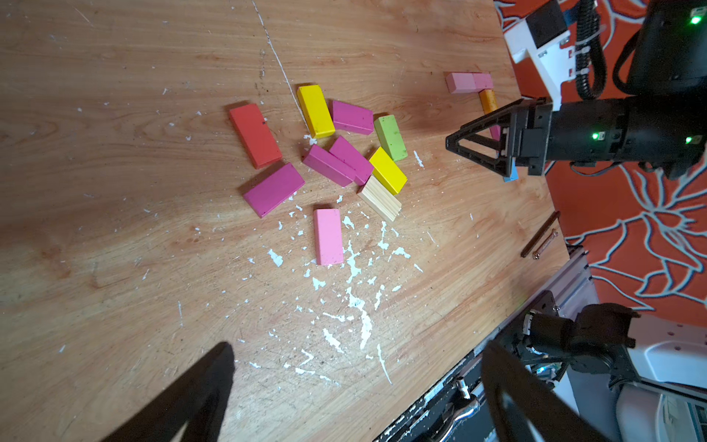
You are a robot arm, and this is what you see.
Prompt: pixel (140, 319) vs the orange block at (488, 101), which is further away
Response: the orange block at (488, 101)

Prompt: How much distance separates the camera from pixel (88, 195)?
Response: 20.4 centimetres

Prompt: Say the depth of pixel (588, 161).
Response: 25.5 centimetres

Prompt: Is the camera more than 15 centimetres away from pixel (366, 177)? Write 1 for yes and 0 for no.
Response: 1

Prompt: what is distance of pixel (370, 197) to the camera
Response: 31.8 centimetres

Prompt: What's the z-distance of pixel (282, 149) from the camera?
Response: 28.7 centimetres

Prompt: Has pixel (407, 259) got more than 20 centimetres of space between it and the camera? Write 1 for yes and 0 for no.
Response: 1

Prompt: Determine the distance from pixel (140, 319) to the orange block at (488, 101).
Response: 59.3 centimetres

